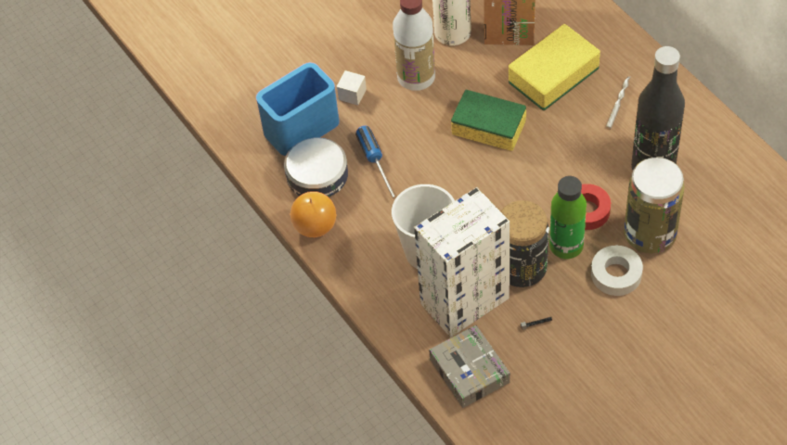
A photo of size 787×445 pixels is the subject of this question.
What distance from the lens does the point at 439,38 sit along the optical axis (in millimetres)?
2363

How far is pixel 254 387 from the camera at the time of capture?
291.8cm

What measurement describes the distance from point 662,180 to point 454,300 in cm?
30.2

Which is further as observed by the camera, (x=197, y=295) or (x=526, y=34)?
(x=197, y=295)

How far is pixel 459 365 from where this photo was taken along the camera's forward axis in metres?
2.045

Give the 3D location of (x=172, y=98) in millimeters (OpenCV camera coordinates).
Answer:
(-315, -176, 2343)

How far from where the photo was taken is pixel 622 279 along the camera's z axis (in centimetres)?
211.1

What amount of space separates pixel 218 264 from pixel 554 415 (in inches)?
46.26

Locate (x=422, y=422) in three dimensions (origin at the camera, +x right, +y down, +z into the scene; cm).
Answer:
(5.1, 34.7, 286.2)

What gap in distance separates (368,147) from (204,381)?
0.841 meters

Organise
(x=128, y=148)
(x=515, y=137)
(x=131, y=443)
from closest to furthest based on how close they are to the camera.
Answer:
(x=515, y=137)
(x=131, y=443)
(x=128, y=148)

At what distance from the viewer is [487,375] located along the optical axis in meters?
2.035

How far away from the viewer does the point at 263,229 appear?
310.7 centimetres

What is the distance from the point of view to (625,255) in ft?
6.991

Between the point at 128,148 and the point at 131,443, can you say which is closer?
the point at 131,443

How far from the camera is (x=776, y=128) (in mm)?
2521

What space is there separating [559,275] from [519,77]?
310mm
